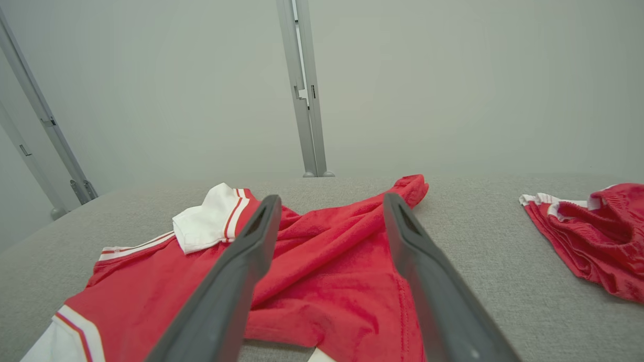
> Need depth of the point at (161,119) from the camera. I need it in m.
0.862 m
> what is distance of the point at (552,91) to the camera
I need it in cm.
60.0 cm
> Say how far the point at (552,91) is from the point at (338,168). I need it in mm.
571 mm
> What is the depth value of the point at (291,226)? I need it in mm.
295 mm
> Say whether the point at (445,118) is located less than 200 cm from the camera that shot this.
yes
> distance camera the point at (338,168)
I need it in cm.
81.2 cm
